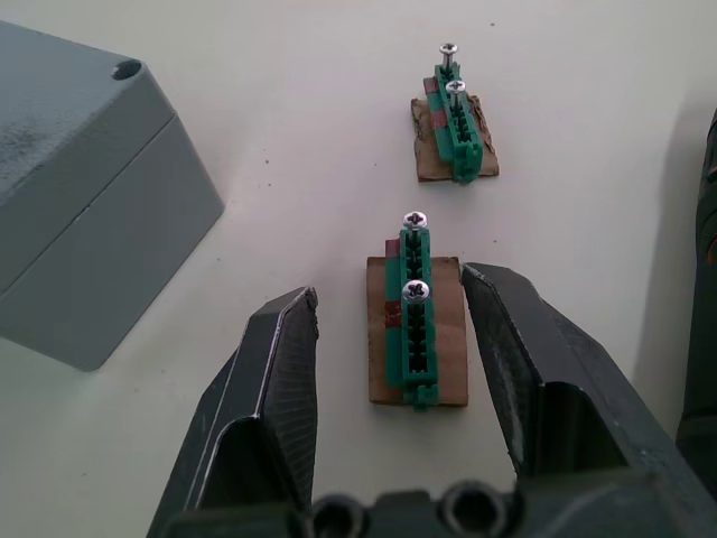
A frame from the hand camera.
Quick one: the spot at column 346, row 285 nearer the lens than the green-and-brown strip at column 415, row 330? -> No
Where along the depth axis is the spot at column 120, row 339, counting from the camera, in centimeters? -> 12.3 centimeters
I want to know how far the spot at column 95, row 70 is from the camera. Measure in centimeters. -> 10.5 centimeters
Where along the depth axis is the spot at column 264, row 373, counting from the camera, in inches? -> 2.6 inches
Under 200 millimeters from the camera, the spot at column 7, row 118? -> Yes
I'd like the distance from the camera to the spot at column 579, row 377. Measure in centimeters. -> 6.1 centimeters
